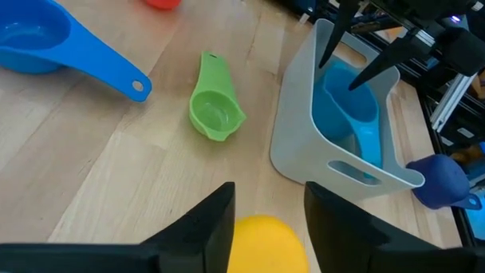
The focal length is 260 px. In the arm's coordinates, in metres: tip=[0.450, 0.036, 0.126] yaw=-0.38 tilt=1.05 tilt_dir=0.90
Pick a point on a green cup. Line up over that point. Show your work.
Green cup: at (214, 112)
Spot straight below the gripper: (187, 256)
Gap right in the picture: about 0.006 m
Gap up in the picture: about 0.139 m
Picture right, in the arm's axes = (cos(yaw), sin(yaw)) = (cos(-0.38), sin(-0.38)) = (0.929, -0.371)
Picture up, in the arm's axes = (-sin(yaw), cos(yaw)) = (0.371, 0.929)
Move = gap right * picture right + gap up * picture up = 0.006 * (0.929, -0.371) + 0.139 * (0.371, 0.929) = (0.057, 0.127) m
New position = tip + move = (0.450, 0.036) + (0.057, 0.127) = (0.507, 0.163) m
Length of the move = sqrt(0.057^2 + 0.127^2) = 0.139 m
Lined up to begin with (within 0.02 m)? 0.139 >= 0.02, so no
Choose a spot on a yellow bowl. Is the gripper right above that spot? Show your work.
Yellow bowl: at (266, 251)
Spot straight below the gripper: (187, 256)
Gap right in the picture: about 0.045 m
Gap up in the picture: about -0.002 m
Picture right, in the arm's axes = (cos(yaw), sin(yaw)) = (cos(-0.38), sin(-0.38)) = (0.929, -0.371)
Picture up, in the arm's axes = (-sin(yaw), cos(yaw)) = (0.371, 0.929)
Move = gap right * picture right + gap up * picture up = 0.045 * (0.929, -0.371) + (-0.002) * (0.371, 0.929) = (0.041, -0.019) m
New position = tip + move = (0.450, 0.036) + (0.041, -0.019) = (0.491, 0.017) m
Length of the move = sqrt(0.041^2 + (-0.019)^2) = 0.045 m
Lined up (within 0.02 m)? 0.045 >= 0.02, so no
